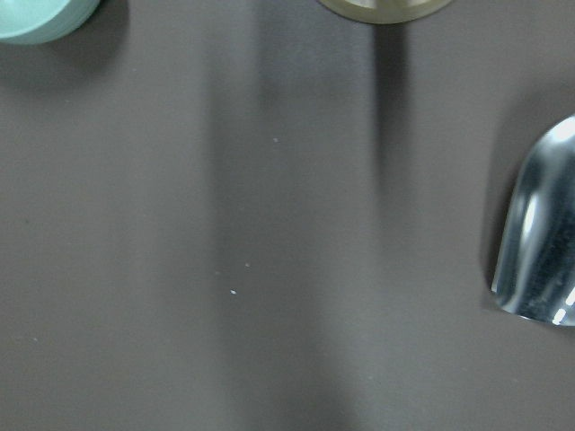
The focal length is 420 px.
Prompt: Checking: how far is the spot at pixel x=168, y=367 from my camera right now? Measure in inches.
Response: Roughly 12.1 in.

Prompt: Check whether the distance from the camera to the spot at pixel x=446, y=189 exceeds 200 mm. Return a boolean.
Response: True

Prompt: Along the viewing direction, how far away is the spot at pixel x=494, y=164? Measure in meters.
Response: I'd estimate 0.280 m.

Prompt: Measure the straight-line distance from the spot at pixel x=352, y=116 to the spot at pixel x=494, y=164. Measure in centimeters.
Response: Looks like 10.1 cm.

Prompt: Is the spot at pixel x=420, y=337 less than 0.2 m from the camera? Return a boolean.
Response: False

